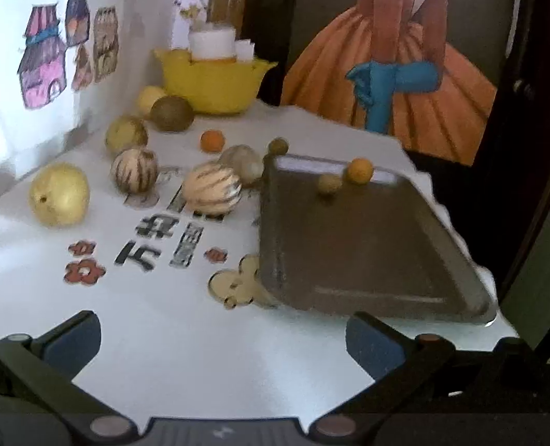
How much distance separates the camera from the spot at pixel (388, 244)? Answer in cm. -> It's 37 cm away.
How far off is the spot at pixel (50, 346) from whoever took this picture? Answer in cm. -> That's 9 cm.
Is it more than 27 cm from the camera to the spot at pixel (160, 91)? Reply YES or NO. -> YES.
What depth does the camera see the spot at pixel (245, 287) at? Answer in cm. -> Roughly 28 cm.
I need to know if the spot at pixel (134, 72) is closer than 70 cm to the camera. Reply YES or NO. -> YES.
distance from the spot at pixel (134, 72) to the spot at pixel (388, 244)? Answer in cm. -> 48 cm
